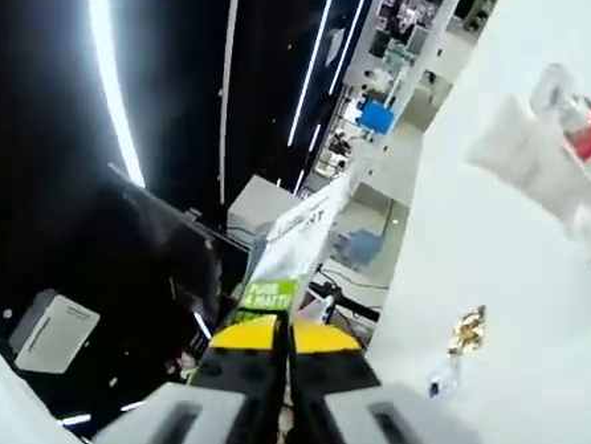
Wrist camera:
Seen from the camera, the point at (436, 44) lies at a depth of 1.79 meters.
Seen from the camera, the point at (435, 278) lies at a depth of 0.48 meters.
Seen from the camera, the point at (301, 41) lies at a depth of 3.69 meters.
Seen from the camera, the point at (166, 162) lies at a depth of 2.79 meters.
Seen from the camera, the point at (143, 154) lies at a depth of 2.40 meters.
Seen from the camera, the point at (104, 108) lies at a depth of 1.62 meters.
